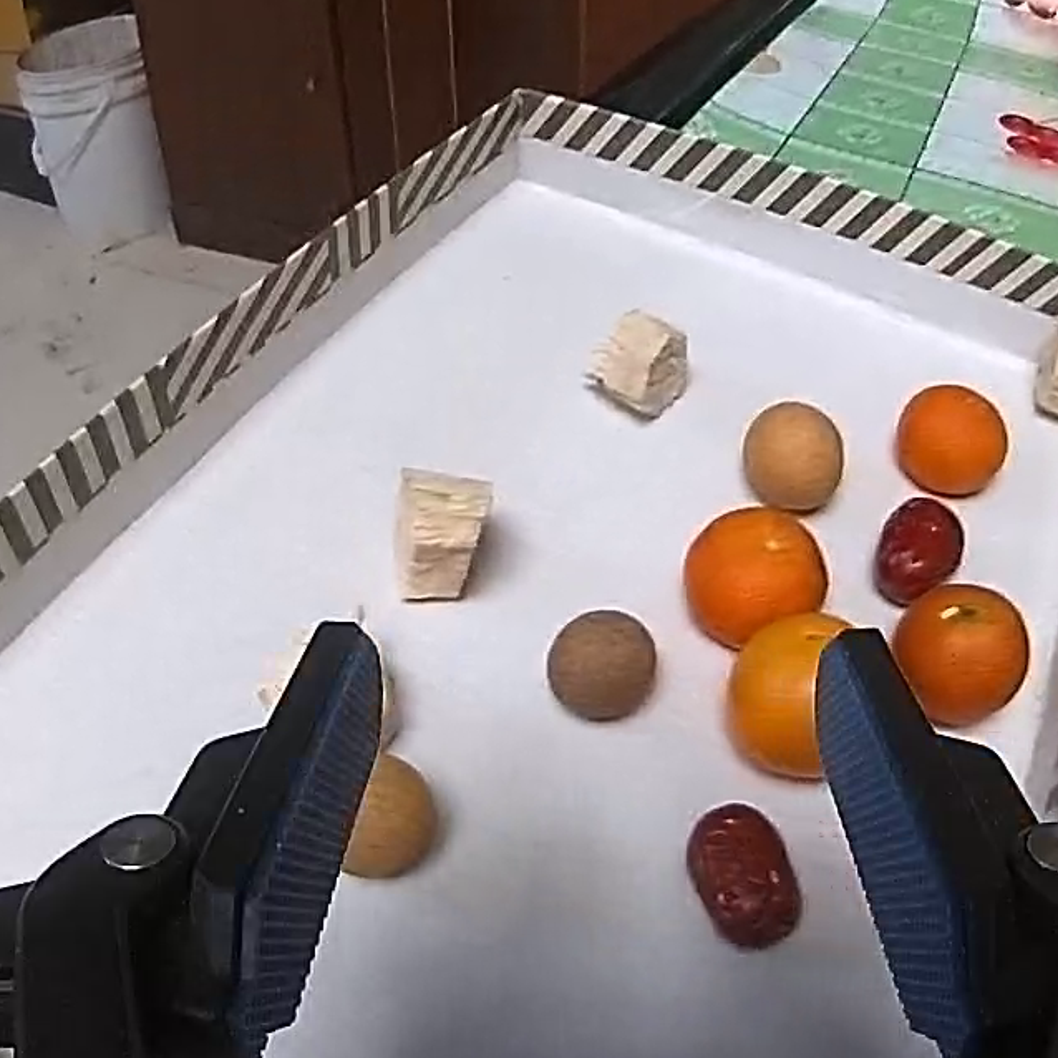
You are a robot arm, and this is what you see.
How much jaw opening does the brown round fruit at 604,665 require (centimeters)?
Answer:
2.3 cm wide.
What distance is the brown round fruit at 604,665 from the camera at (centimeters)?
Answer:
The depth is 20.3 cm.
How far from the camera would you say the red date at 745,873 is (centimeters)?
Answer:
Estimated at 17.3 cm.
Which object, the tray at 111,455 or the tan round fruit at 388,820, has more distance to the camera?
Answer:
The tray is deeper.
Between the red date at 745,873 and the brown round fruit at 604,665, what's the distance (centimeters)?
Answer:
Best guess: 5.2 cm.
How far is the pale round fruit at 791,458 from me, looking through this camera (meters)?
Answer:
Close to 0.249 m.
